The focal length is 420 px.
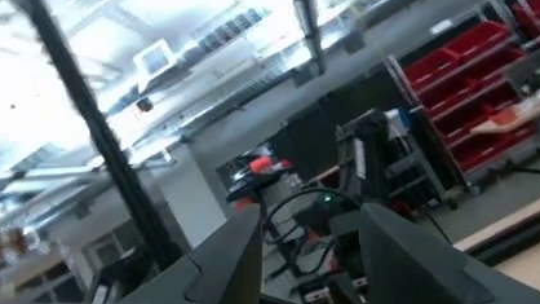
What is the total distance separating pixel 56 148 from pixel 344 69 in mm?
3020

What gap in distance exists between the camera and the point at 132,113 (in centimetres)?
443.5

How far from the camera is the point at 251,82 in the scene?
4378mm

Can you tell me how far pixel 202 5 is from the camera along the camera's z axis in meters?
3.56

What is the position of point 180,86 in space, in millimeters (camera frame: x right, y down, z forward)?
(-953, -699, 4413)

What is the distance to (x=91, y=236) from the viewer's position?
430.8 cm

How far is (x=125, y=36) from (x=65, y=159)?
1.63 metres

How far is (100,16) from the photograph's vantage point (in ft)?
10.27

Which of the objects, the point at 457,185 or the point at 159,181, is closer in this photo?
the point at 457,185

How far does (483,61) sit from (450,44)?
31.8cm

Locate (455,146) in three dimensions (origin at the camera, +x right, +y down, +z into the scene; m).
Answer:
(1.593, -0.046, 3.581)

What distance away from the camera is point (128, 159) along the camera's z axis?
762mm

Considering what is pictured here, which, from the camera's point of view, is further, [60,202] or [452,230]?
[60,202]

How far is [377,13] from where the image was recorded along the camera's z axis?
13.860 feet

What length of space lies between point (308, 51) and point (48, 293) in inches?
133.88

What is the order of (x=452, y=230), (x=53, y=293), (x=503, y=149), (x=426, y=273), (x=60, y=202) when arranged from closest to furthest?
(x=426, y=273) < (x=452, y=230) < (x=503, y=149) < (x=53, y=293) < (x=60, y=202)

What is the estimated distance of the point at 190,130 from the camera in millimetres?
4591

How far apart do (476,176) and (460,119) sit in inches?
19.98

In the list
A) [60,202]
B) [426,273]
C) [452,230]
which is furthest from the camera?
[60,202]

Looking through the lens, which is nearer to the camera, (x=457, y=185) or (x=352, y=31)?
(x=457, y=185)

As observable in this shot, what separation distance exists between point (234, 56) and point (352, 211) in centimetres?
382.0

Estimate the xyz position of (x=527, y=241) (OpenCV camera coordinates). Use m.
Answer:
(0.390, 0.135, 0.629)

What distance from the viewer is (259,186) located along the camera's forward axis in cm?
284.1
